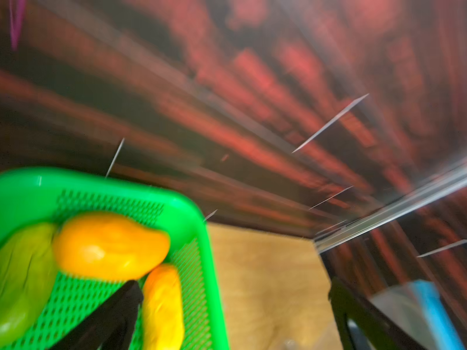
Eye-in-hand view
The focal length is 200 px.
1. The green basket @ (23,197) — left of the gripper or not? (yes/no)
Yes.
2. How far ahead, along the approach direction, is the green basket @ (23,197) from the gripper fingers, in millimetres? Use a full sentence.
The fingertips would draw even with the green basket @ (23,197) after a forward move of 118 mm.
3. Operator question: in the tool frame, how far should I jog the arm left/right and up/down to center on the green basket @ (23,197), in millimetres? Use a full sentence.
To line the gripper up with the green basket @ (23,197) in its own frame, it should move 226 mm left and 26 mm down.
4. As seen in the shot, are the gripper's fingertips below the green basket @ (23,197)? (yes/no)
Yes.
